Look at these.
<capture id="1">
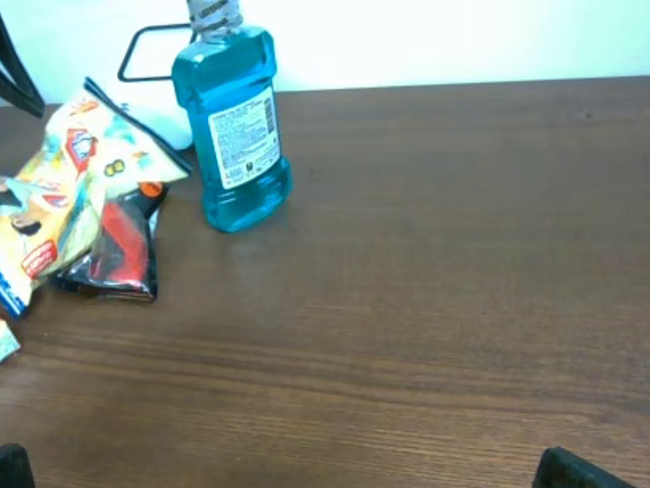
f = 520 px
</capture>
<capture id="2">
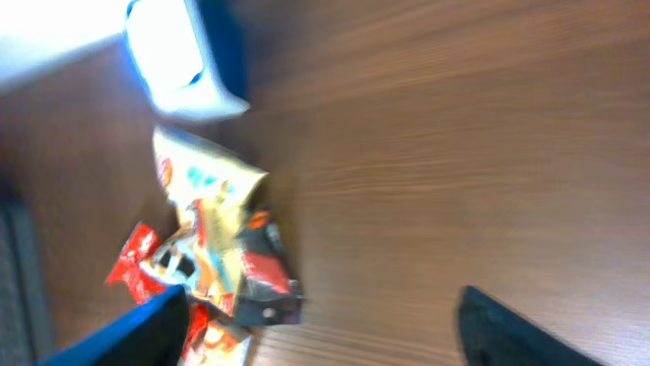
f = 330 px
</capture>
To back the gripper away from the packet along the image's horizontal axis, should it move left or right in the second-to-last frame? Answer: right
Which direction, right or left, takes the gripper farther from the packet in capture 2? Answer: right
